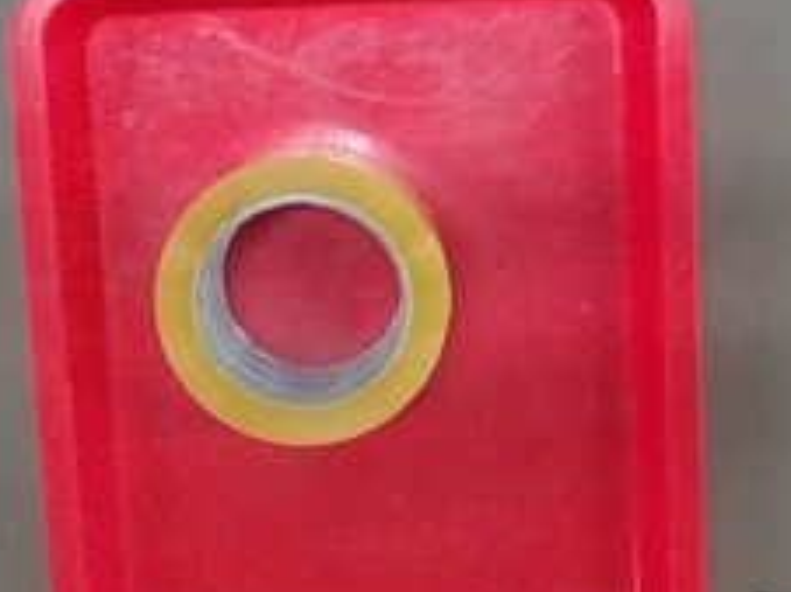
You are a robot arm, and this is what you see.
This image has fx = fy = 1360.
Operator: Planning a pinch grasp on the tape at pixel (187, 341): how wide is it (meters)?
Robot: 0.112 m
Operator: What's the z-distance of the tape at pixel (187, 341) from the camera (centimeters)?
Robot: 51.5 cm
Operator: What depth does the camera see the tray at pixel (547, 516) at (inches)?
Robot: 22.7 in
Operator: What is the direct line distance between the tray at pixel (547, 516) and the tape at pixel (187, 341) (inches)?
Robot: 6.9 in
